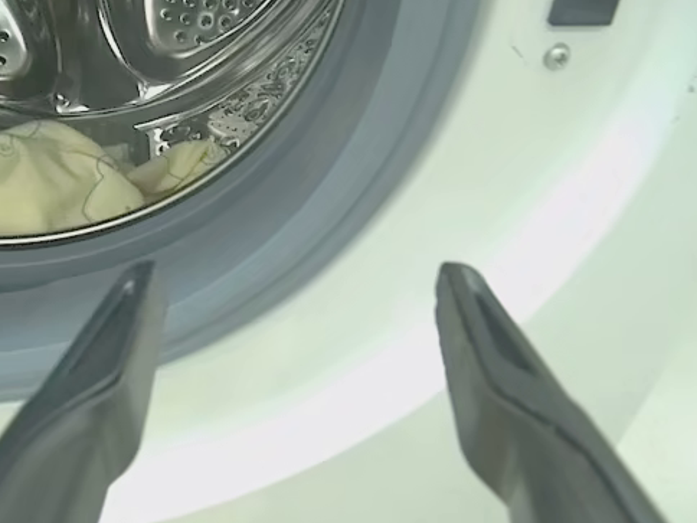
The depth of pixel (647, 242) is twenty-nine centimetres.
The estimated depth of pixel (602, 241) from the camera is twenty-eight centimetres.
The distance from pixel (602, 241) to pixel (334, 91) is twelve centimetres.
The distance from the camera to pixel (378, 242) is twenty-eight centimetres.
The actual distance between pixel (511, 239) and pixel (378, 242) is close to five centimetres.
Relative to the camera, pixel (478, 238) sits at a depth of twenty-nine centimetres.
